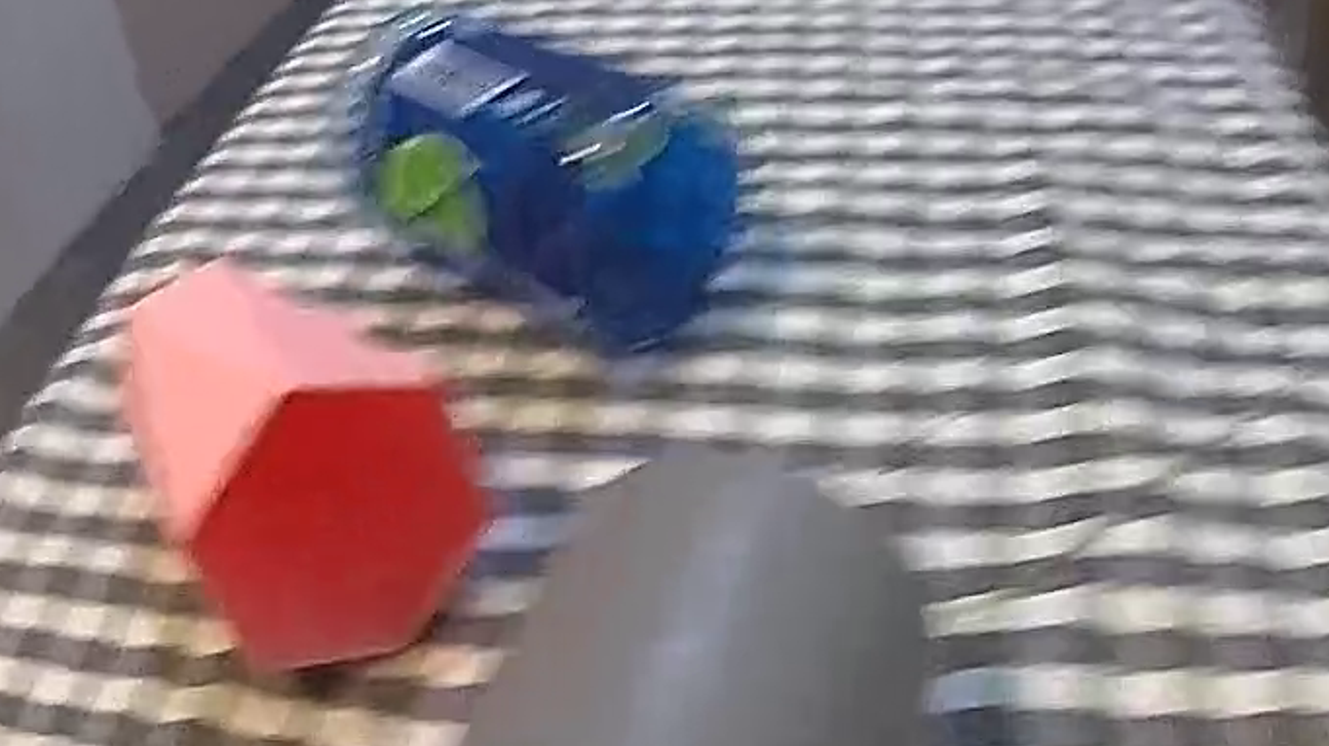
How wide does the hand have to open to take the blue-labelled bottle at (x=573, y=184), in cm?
6.3 cm.
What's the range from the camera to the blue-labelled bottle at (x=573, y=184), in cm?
27.2 cm.
